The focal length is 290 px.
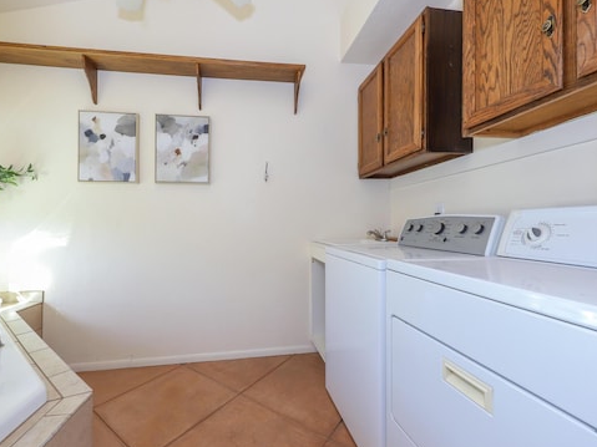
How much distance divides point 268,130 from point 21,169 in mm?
1680

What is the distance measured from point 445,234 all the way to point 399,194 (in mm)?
923

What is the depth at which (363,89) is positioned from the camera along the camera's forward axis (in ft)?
7.15

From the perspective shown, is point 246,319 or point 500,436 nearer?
point 500,436

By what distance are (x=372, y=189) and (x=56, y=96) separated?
7.69 ft

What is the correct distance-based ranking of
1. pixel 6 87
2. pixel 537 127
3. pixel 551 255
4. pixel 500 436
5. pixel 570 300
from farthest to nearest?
pixel 6 87 → pixel 537 127 → pixel 551 255 → pixel 500 436 → pixel 570 300

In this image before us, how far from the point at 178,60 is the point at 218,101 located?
353 millimetres

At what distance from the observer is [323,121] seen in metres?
2.27

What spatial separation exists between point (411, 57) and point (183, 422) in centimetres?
219

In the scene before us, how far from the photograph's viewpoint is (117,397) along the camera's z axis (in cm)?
161

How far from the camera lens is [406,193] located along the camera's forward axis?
7.11 feet

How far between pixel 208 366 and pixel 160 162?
4.87ft

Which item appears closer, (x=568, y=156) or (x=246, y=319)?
(x=568, y=156)

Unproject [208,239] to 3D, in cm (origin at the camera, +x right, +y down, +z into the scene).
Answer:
(-67, 12, 210)

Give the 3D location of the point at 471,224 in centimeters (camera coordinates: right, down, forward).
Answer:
(74, 1, 129)

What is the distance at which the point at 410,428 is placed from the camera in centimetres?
93

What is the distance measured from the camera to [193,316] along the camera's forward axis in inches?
81.7

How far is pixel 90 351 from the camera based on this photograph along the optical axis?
192 centimetres

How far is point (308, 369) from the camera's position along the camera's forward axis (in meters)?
1.98

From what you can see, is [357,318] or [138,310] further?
[138,310]

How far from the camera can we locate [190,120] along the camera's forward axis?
2045 millimetres

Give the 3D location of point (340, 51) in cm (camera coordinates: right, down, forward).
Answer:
(31, -132, 228)

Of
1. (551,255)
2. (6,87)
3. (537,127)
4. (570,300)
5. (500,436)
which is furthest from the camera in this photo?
(6,87)
